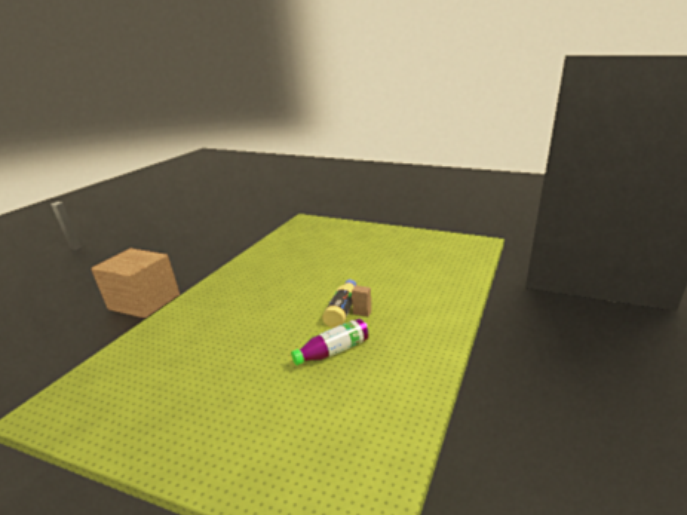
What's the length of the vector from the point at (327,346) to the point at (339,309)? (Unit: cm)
approx. 12.3 centimeters
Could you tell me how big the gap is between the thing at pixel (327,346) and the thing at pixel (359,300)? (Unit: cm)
approx. 6.5 centimeters
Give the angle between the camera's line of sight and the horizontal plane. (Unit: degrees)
approx. 26°
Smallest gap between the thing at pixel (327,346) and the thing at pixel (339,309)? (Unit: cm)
approx. 3.0 centimeters
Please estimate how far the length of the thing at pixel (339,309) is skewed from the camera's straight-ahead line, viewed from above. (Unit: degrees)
approx. 18°
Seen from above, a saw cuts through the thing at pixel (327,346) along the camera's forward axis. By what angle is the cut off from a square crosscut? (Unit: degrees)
approx. 31°
